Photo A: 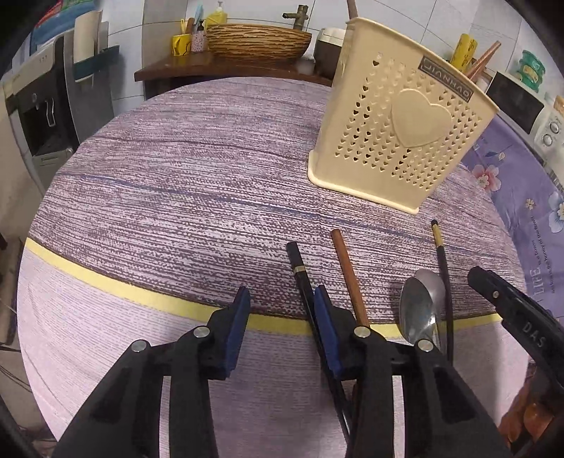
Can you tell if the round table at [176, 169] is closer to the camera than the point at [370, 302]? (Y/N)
N
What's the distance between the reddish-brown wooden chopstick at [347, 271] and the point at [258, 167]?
0.125 m
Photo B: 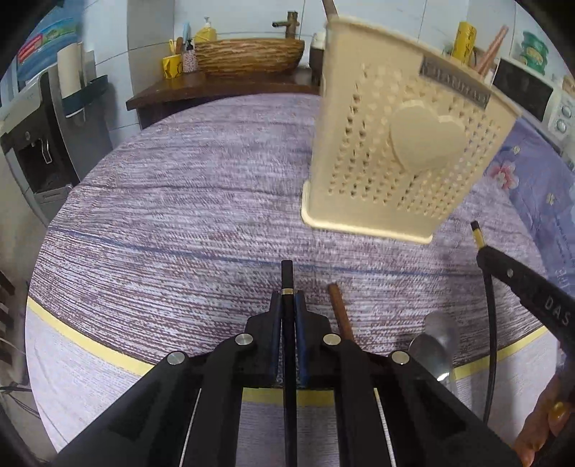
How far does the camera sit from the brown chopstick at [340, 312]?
0.136 m
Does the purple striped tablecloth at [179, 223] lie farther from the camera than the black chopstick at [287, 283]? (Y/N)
Y
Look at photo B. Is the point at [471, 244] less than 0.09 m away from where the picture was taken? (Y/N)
N
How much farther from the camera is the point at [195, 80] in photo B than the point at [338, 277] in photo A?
0.393 m
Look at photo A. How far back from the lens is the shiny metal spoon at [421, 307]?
0.125 m
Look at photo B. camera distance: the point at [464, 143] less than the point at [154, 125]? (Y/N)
Y
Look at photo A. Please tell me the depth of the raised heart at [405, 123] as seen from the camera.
0.130 m
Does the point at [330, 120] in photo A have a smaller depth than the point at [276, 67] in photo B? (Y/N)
Y
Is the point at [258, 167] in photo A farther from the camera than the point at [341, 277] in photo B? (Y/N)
Y
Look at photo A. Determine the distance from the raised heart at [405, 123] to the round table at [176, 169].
0.199 m
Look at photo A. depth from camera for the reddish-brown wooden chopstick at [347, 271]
0.147 m
